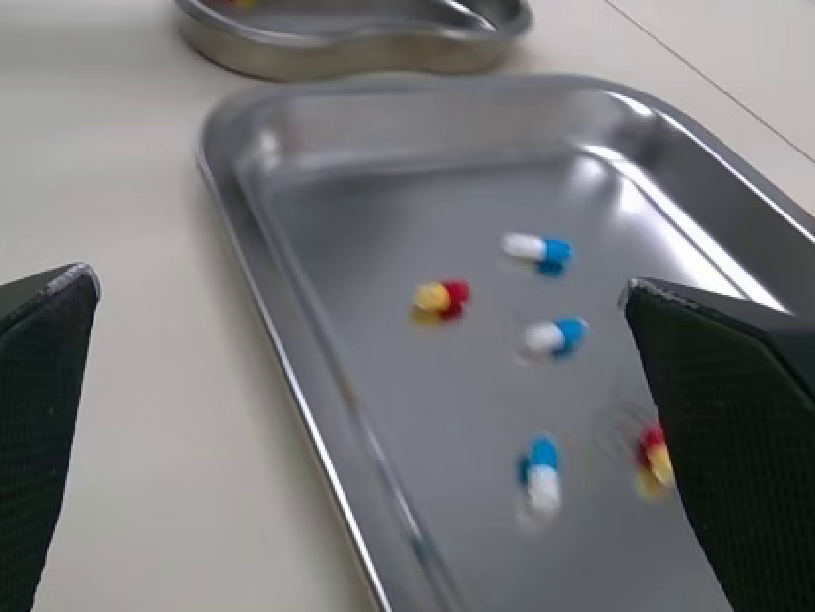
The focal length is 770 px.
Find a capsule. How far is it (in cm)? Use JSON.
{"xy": [556, 337], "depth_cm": 23.2}
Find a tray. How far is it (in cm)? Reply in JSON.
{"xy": [347, 4], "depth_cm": 39.6}
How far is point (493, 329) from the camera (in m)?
0.24
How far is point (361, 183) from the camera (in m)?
0.28
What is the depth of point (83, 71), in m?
0.31
